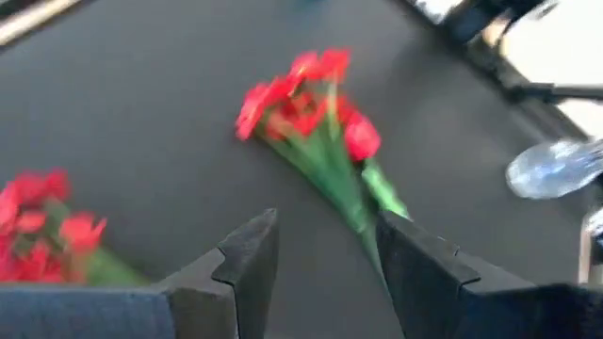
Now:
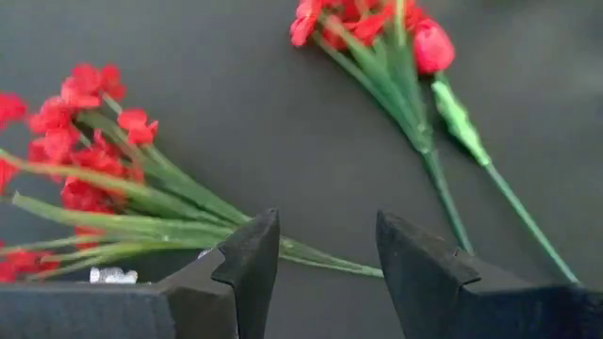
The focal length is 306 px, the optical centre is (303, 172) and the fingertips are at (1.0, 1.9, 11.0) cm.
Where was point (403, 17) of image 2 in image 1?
[335, 113]
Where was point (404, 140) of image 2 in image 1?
[342, 220]
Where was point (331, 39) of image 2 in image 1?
[272, 133]
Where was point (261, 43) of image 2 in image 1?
[208, 137]
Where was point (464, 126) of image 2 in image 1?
[393, 202]
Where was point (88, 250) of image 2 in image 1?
out of view
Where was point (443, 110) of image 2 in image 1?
[374, 190]
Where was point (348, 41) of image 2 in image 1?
[287, 135]
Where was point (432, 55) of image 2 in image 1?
[362, 144]
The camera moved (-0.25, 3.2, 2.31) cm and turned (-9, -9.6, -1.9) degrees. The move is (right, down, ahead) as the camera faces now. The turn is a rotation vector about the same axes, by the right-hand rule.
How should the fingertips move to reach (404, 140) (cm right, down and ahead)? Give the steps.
Match in image 1: (342, 220)
Lens distortion: small
Without the rotation = (342, 220) rotated by (9, 9.6, 1.9) degrees = (394, 174)
Parallax in y = 174 − 140 = 34 px
Pixels from centre = 174 − 172 = 2 px
Depth = (focal length × move down − pixels from centre × move ahead) / parallax = (306 × 3.2 − 2 × 2.31) / 34 = (979.2 − 4.62) / 34 = 974.58 / 34 = 28.7 cm
Right of the camera = (x − centre x) × depth / focal length = (404 − 303) × 28.7 / 306 = 9.5 cm
Down from the camera = (y − centre y) × depth / focal length = (140 − 172) × 28.7 / 306 = -3.0 cm
Offset = (right, down, depth) − fingertips = (9.5, -3.0, 28.7) − (1.0, 1.9, 11.0) = (8.5, -4.9, 17.7) cm
Between the fingers? no
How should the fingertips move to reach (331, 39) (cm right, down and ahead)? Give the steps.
Match in image 1: (272, 133)
Lens distortion: small
Without the rotation = (272, 133) rotated by (9, 9.6, 1.9) degrees = (325, 83)
Parallax in y = 83 − 39 = 44 px
Pixels from centre = 83 − 172 = -89 px
Depth = (focal length × move down − pixels from centre × move ahead) / parallax = (306 × 3.2 − (-89) × 2.31) / 44 = (979.2 − (-205.59)) / 44 = 1184.79 / 44 = 26.9 cm
Right of the camera = (x − centre x) × depth / focal length = (331 − 303) × 26.9 / 306 = 2.5 cm
Down from the camera = (y − centre y) × depth / focal length = (39 − 172) × 26.9 / 306 = -11.7 cm
Offset = (right, down, depth) − fingertips = (2.5, -11.7, 26.9) − (1.0, 1.9, 11.0) = (1.5, -13.6, 15.9) cm
Between the fingers? no
